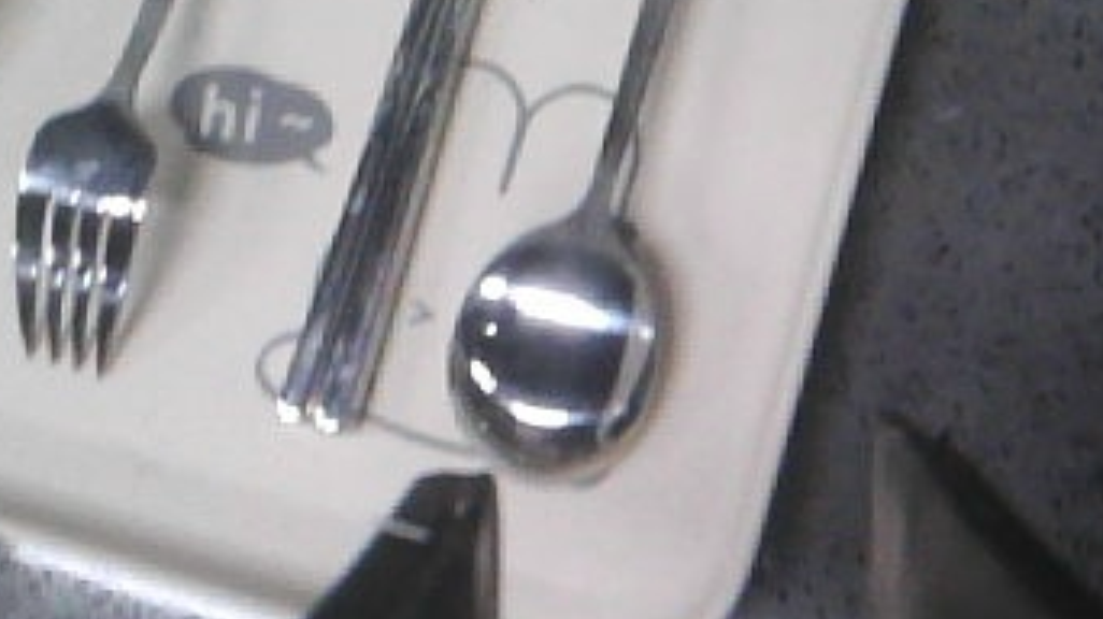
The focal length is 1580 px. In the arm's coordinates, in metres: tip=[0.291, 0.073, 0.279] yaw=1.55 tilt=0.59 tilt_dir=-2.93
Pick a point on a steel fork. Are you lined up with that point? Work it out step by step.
Steel fork: pixel (82, 191)
Going straight down, the gripper lands at: (847, 530)
Error right in the image ≈ -0.133 m
Error up in the image ≈ 0.062 m
Image right, in the arm's axes = (cos(yaw), sin(yaw)) = (cos(1.55), sin(1.55)) = (0.021, 1.000)
Image up, in the arm's axes = (-sin(yaw), cos(yaw)) = (-1.000, 0.021)
Move = error right · image right + error up · image up = -0.133 · (0.021, 1.000) + 0.062 · (-1.000, 0.021) = (-0.065, -0.132) m
Goal = tip + move = (0.291, 0.073) + (-0.065, -0.132) = (0.226, -0.059) m
Distance to move = √((-0.065)² + (-0.132)²) = 0.147 m
Lined up (within 0.02 m)? 0.147 ≥ 0.02, so no
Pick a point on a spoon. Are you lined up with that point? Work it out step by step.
Spoon: pixel (556, 336)
Going straight down, the gripper lands at: (847, 530)
Error right in the image ≈ -0.049 m
Error up in the image ≈ 0.034 m
Image right, in the arm's axes = (cos(yaw), sin(yaw)) = (cos(1.55), sin(1.55)) = (0.021, 1.000)
Image up, in the arm's axes = (-sin(yaw), cos(yaw)) = (-1.000, 0.021)
Move = error right · image right + error up · image up = -0.049 · (0.021, 1.000) + 0.034 · (-1.000, 0.021) = (-0.035, -0.048) m
Goal = tip + move = (0.291, 0.073) + (-0.035, -0.048) = (0.256, 0.025) m
Distance to move = √((-0.035)² + (-0.048)²) = 0.059 m
Lined up (within 0.02 m)? 0.059 ≥ 0.02, so no
